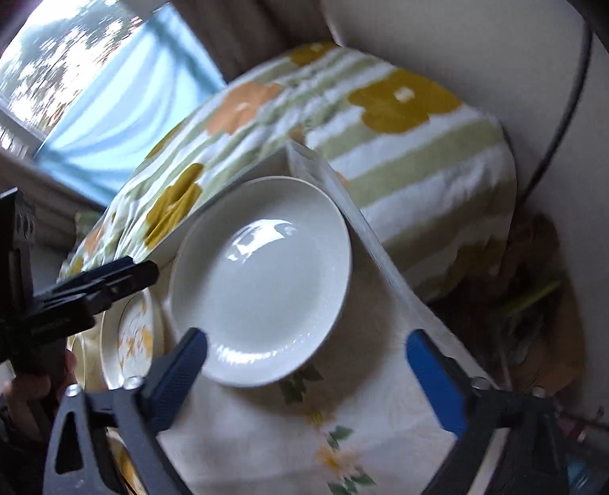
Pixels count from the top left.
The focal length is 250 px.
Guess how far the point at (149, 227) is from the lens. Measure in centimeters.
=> about 67.6cm
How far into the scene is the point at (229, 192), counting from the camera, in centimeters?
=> about 24.2cm
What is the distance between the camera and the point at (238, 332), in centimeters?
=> about 20.2cm
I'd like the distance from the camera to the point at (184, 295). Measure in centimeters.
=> about 21.8cm
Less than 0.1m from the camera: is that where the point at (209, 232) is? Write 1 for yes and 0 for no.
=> 0
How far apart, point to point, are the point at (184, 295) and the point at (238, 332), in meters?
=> about 0.069m
